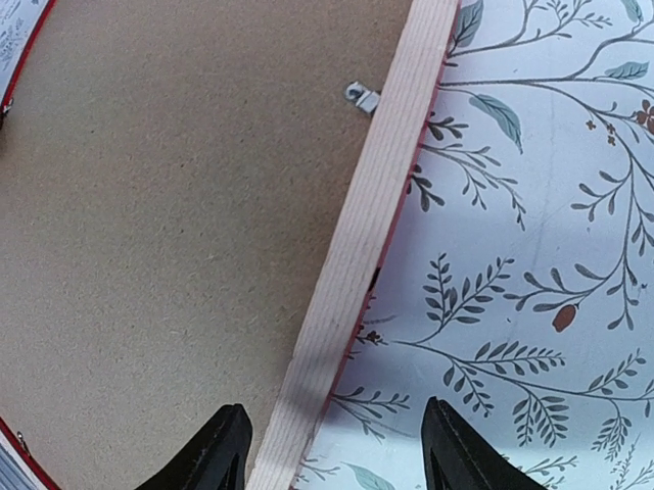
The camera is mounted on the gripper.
**Tell me the horizontal and vertical moves to align the end effector with the small metal clip at pixel <364, 97>. Answer in millimeters. Count right and down as positive.**
(12, -84)

**Tool tip moves 60mm along its heading. Still short of the small metal clip at pixel <364, 97> afterwards? Answer yes or no.**
yes

